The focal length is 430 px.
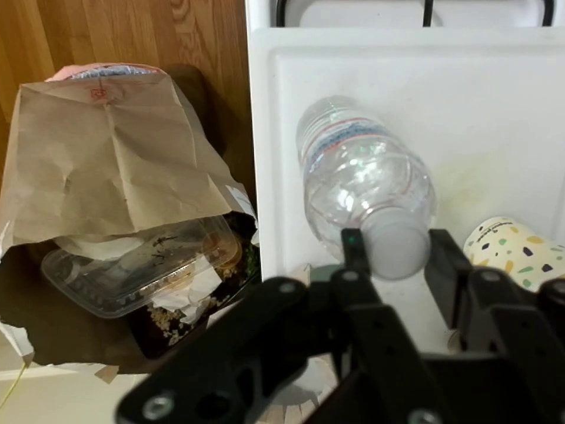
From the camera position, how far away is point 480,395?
8.2cm

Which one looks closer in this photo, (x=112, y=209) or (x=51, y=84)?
(x=112, y=209)

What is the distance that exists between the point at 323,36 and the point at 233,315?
0.849ft

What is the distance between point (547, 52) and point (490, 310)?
1.004 ft

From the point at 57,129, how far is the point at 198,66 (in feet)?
2.486

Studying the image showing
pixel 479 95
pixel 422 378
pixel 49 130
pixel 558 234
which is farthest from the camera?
pixel 49 130

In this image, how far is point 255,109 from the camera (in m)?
0.337

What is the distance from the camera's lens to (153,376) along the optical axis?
90 mm

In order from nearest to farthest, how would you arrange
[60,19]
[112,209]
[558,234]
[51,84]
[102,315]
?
[558,234]
[112,209]
[102,315]
[51,84]
[60,19]

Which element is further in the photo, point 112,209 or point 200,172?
point 200,172

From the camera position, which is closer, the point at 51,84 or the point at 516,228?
the point at 516,228

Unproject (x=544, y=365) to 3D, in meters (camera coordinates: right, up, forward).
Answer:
(0.050, -0.030, 0.080)

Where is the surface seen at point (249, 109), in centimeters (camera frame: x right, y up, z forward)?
(-9.7, 31.0, 132.0)

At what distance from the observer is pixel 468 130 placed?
13.49 inches

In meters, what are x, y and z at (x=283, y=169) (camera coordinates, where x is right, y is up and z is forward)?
(0.002, 0.035, 0.354)

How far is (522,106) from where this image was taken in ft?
1.102

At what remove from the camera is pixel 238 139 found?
53.13 inches

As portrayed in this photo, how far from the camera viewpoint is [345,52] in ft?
1.041

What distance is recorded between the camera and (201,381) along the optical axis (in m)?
0.087

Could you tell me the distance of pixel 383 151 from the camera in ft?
0.629

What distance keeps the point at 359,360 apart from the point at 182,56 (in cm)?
130.0

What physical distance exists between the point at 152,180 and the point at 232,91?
2.733 feet

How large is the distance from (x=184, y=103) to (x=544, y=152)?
538 mm
